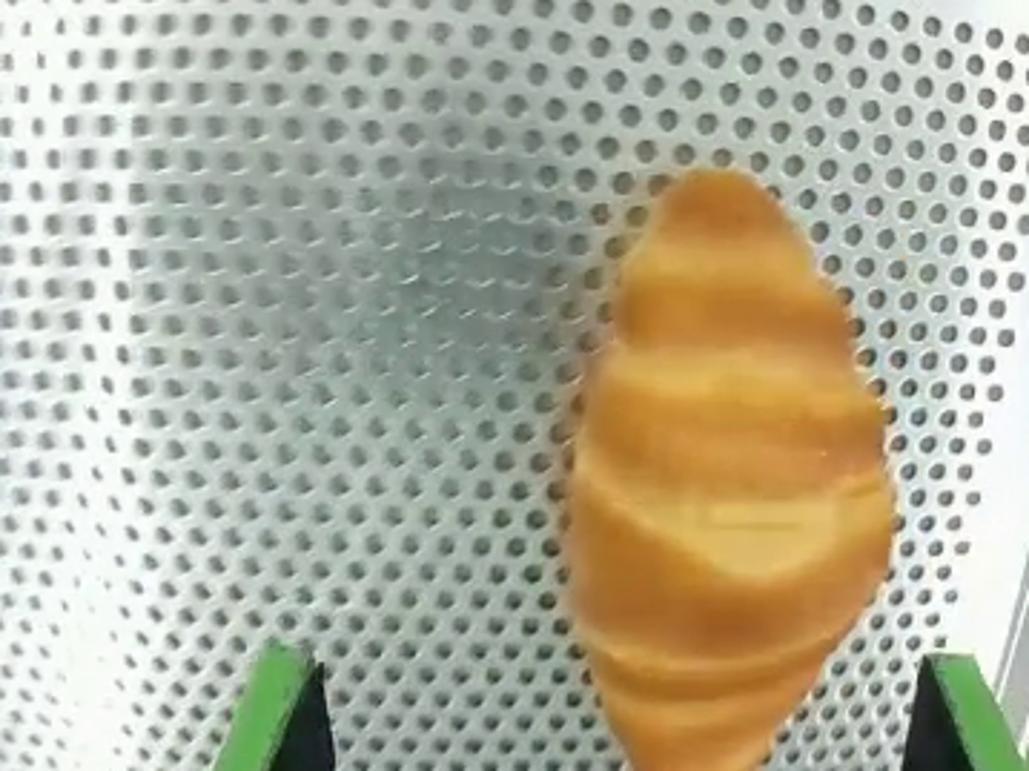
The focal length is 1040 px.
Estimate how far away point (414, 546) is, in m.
0.23
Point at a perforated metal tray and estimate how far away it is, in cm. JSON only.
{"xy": [176, 184], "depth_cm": 20.1}
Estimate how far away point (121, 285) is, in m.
0.21
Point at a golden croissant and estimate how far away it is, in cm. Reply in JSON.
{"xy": [732, 494], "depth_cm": 18.8}
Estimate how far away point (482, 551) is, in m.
0.23
